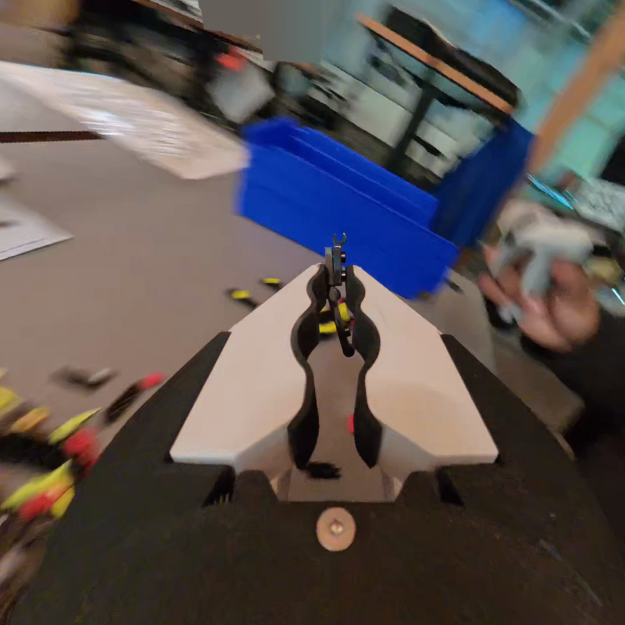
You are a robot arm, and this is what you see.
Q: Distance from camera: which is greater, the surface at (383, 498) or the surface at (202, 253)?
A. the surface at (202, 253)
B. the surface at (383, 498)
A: A.
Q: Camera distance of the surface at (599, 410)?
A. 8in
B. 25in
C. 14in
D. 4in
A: C.
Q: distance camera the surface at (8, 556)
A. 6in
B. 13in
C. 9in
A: A.
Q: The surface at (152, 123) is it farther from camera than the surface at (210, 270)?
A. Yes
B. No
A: A.
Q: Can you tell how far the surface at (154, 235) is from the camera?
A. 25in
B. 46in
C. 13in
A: C.
